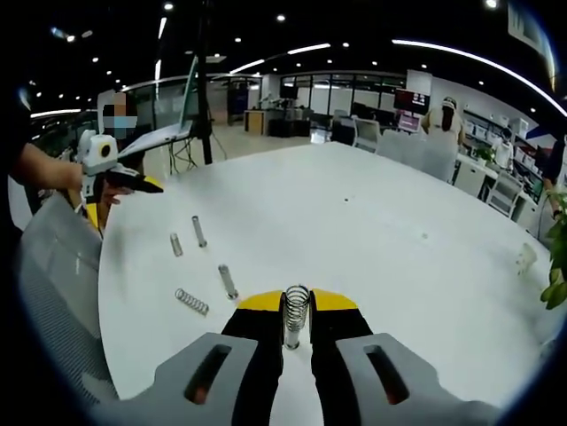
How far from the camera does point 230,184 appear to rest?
52.0 cm

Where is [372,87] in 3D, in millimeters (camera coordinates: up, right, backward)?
(3599, 2412, -4338)

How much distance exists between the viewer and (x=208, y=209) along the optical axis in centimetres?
39.8

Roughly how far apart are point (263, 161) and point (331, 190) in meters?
0.316

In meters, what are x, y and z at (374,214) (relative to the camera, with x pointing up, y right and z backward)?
(-0.013, 0.197, -0.415)

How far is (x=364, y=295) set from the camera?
0.229 meters

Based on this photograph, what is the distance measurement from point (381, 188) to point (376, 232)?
25.0 cm

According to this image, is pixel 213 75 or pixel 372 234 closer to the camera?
pixel 372 234

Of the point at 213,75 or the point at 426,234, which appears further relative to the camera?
the point at 213,75

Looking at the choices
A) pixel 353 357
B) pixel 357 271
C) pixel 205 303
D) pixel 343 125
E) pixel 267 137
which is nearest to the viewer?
pixel 353 357

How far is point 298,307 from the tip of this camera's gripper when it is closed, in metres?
0.011

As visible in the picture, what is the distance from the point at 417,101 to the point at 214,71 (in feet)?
18.995

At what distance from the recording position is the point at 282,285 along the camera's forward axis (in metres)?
0.246

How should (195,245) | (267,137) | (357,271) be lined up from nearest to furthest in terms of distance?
(357,271), (195,245), (267,137)

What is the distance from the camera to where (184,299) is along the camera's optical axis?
0.202 m

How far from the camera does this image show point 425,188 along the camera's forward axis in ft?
1.963

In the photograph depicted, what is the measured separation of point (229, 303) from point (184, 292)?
6.8 centimetres

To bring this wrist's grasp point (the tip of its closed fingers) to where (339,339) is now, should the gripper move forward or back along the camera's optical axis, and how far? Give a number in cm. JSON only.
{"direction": "back", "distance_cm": 6.7}

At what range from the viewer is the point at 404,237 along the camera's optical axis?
0.342 meters

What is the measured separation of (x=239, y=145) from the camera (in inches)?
156.58

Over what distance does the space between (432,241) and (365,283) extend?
224 millimetres

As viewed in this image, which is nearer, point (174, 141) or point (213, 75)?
point (174, 141)

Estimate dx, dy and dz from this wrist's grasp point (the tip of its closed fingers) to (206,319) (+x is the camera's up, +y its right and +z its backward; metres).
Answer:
(-0.076, -0.109, -0.061)

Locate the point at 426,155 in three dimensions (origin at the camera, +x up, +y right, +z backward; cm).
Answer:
(28.9, 73.7, -79.8)

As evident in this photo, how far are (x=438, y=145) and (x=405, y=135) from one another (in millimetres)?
209

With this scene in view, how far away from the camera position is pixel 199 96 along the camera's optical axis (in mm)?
570

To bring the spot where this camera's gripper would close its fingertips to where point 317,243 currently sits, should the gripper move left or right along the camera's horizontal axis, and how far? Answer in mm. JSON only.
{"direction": "right", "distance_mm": 42}
